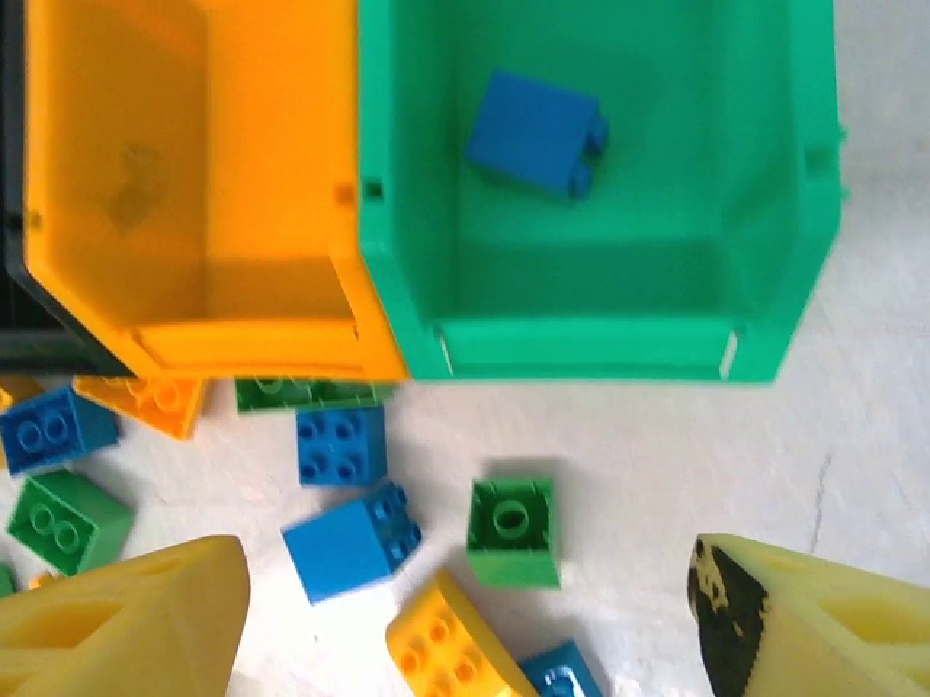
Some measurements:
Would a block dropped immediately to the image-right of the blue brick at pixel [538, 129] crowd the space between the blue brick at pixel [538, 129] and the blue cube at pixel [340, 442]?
no
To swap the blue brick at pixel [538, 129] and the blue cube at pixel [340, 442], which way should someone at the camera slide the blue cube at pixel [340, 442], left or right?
right
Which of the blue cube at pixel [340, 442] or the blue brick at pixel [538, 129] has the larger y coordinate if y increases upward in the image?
the blue brick
